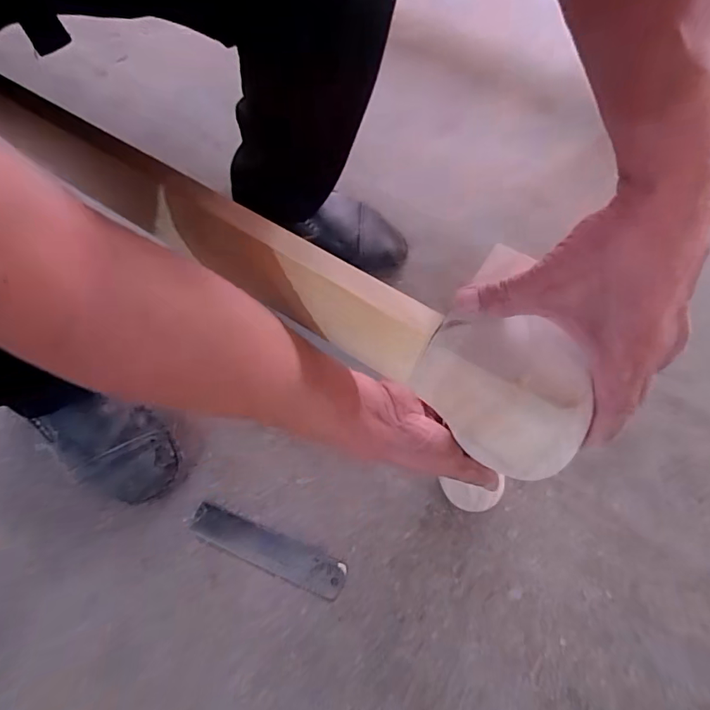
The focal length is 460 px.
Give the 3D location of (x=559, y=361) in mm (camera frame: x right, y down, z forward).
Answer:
(128, 4, 282)

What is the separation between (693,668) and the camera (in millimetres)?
457

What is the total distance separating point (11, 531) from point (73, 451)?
10.4 centimetres

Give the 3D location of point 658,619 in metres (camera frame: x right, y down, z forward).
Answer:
(0.322, 0.279, 0.473)

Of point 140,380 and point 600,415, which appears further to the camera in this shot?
point 600,415

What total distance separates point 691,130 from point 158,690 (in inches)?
24.73

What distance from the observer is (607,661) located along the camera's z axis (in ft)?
1.51

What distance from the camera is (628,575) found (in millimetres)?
489

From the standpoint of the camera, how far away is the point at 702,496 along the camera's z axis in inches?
20.40

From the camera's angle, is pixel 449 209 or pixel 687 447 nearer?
pixel 687 447

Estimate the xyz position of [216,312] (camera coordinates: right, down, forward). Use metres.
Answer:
(-0.081, -0.025, 0.273)

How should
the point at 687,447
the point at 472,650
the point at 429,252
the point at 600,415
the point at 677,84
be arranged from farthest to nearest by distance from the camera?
the point at 429,252 → the point at 687,447 → the point at 472,650 → the point at 600,415 → the point at 677,84

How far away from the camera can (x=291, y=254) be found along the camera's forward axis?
321 mm

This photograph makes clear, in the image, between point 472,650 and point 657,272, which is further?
point 472,650

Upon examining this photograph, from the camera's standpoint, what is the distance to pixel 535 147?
2.471 ft

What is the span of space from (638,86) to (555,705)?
534 millimetres

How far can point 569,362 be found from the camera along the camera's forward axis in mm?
280

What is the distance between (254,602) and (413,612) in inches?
6.70

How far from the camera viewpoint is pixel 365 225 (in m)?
0.64

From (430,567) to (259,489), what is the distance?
212 millimetres

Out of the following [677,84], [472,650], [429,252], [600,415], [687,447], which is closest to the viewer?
[677,84]

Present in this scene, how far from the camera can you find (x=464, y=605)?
48.4 centimetres

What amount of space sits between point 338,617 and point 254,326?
0.35 meters
